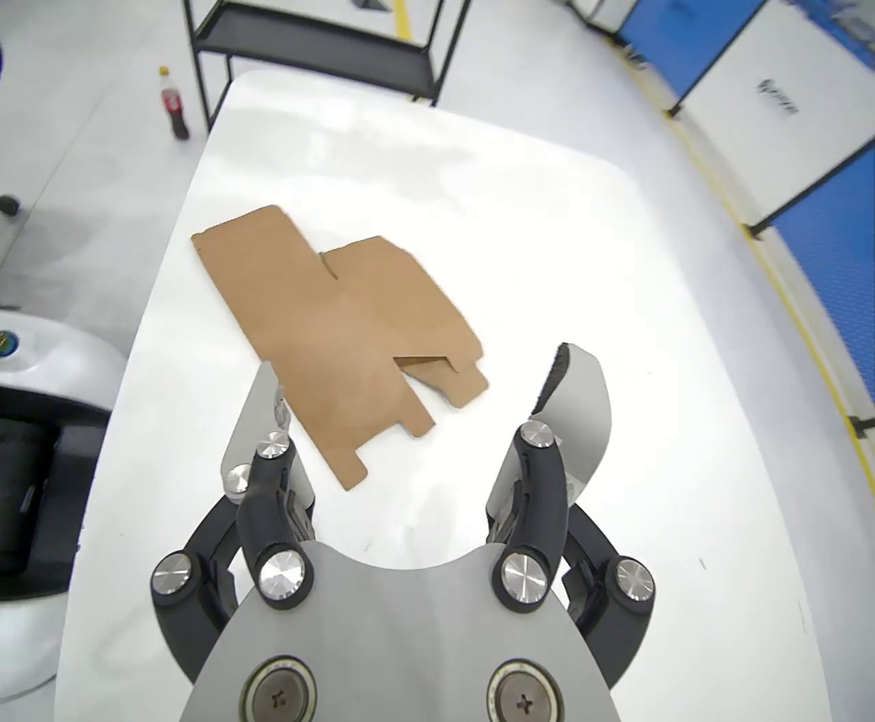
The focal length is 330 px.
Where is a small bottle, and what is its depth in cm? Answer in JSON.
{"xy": [171, 98], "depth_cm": 107.4}
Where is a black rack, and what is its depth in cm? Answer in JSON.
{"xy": [232, 29], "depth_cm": 99.4}
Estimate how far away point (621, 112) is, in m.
2.270
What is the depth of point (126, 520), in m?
0.185
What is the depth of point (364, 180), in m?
0.340
